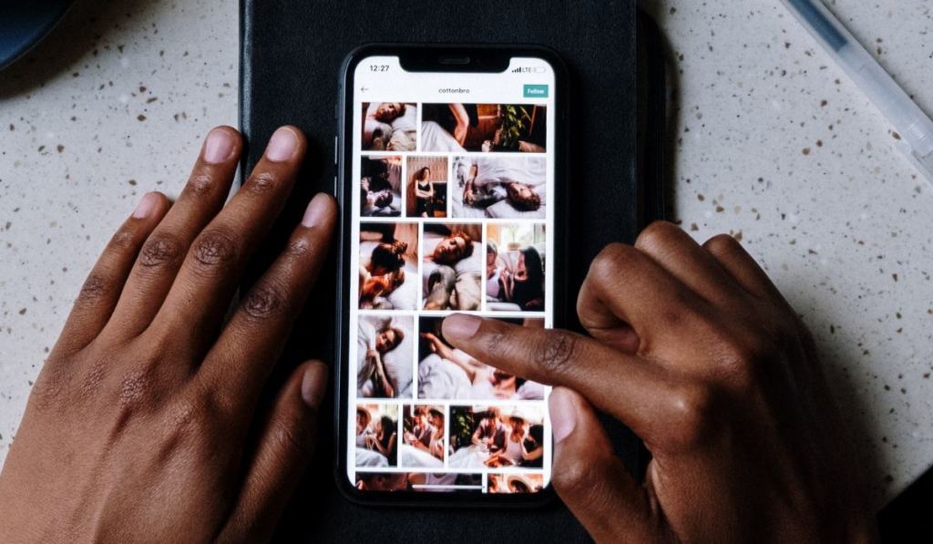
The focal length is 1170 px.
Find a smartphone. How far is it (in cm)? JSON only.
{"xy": [447, 258], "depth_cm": 36.5}
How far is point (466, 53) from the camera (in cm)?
36.9
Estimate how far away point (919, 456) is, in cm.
37.5
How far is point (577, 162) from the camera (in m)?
0.372
